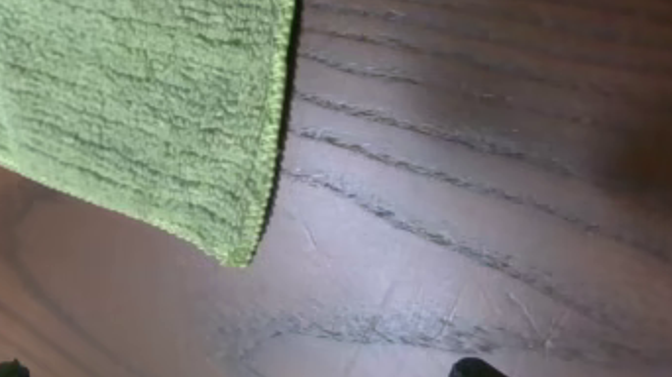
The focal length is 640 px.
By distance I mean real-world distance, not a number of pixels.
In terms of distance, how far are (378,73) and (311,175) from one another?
0.029 meters

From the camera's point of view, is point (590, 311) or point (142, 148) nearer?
point (590, 311)

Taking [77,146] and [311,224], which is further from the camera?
[77,146]

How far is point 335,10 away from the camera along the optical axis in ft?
0.429

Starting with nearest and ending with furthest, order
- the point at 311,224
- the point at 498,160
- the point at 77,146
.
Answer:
the point at 498,160 → the point at 311,224 → the point at 77,146

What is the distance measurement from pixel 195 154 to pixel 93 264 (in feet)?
0.196

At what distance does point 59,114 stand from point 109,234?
0.123 feet

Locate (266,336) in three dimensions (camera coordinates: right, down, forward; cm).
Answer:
(-1.9, 3.9, 16.6)

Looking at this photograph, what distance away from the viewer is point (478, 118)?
126 millimetres

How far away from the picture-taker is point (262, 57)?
0.460 ft

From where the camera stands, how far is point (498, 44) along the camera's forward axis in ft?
0.396

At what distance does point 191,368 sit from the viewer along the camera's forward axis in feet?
0.601

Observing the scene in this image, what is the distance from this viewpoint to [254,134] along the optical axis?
0.148m

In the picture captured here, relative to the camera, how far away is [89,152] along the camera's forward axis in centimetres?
17.0

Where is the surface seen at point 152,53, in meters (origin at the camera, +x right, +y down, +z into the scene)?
(-0.046, -0.033, 0.153)

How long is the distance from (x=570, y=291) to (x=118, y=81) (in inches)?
4.54

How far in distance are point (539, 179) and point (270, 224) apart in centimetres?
6.2

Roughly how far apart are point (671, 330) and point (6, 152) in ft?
0.584

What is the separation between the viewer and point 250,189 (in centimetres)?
15.3

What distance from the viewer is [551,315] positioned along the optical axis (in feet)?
0.437

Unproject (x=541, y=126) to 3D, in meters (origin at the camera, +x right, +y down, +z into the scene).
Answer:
(0.036, -0.011, 0.122)

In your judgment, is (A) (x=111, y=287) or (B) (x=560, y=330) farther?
(A) (x=111, y=287)

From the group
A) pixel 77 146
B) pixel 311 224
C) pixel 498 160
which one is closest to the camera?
pixel 498 160
